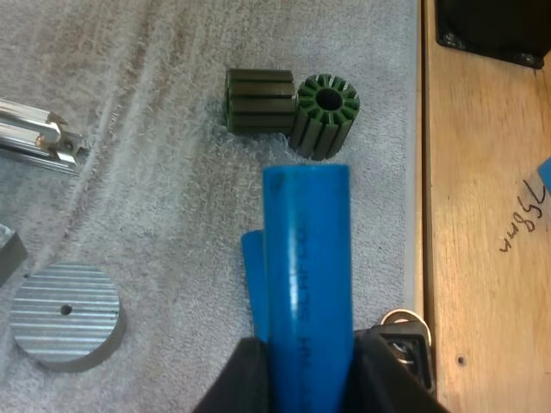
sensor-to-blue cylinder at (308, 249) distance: 8.8 cm
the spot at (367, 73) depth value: 39.4 cm
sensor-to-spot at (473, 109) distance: 40.1 cm
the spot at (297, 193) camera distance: 8.7 cm
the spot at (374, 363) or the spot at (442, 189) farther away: the spot at (442, 189)
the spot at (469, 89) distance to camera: 40.9 cm
